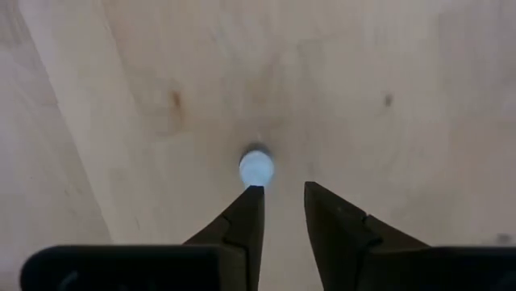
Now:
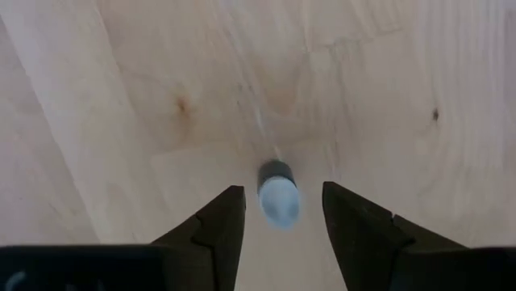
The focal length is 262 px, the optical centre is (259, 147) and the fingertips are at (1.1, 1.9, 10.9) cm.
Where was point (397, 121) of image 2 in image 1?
[356, 108]
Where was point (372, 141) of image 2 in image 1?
[336, 125]
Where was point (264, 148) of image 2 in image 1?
[246, 133]
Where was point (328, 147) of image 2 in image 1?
[300, 130]
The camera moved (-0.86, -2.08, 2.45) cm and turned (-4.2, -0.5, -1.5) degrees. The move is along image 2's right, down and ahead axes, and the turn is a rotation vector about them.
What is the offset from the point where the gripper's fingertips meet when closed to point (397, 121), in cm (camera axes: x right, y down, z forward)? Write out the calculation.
Match in image 1: (356, 108)
Lens distortion: small
Without the rotation = (356, 108) rotated by (4.2, 0.5, 1.5) degrees = (361, 91)
Parallax in x = 361 - 397 = -36 px
Pixels from centre = 361 - 259 = 102 px
Depth = (focal length · move right - pixels from centre · move ahead) / parallax = (262 · (-0.86) - 102 · 2.45) / (-36) = (-225.32 - 249.9) / (-36) = -475.22 / (-36) = 13.2 cm
Right of the camera = (x - centre x) · depth / focal length = (397 - 259) · 13.2 / 262 = 7.0 cm
Down from the camera = (y - centre y) · depth / focal length = (121 - 147) · 13.2 / 262 = -1.3 cm
Offset = (right, down, depth) - fingertips = (7.0, -1.3, 13.2) - (1.1, 1.9, 10.9) = (5.9, -3.2, 2.3) cm
Between the fingers? no
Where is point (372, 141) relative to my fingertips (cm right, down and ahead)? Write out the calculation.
Match in image 1: (336, 125)
Lens distortion: small
Without the rotation = (336, 125) rotated by (4.2, 0.5, 1.5) degrees = (340, 108)
Parallax in y = 108 - 141 = -33 px
Pixels from centre = 108 - 147 = -39 px
Depth = (focal length · move down - pixels from centre · move ahead) / parallax = (262 · (-2.08) - (-39) · 2.45) / (-33) = (-544.96 - (-95.55)) / (-33) = -449.41 / (-33) = 13.6 cm
Right of the camera = (x - centre x) · depth / focal length = (372 - 259) · 13.6 / 262 = 5.9 cm
Down from the camera = (y - centre y) · depth / focal length = (141 - 147) · 13.6 / 262 = -0.3 cm
Offset = (right, down, depth) - fingertips = (5.9, -0.3, 13.6) - (1.1, 1.9, 10.9) = (4.8, -2.2, 2.7) cm
Between the fingers? no
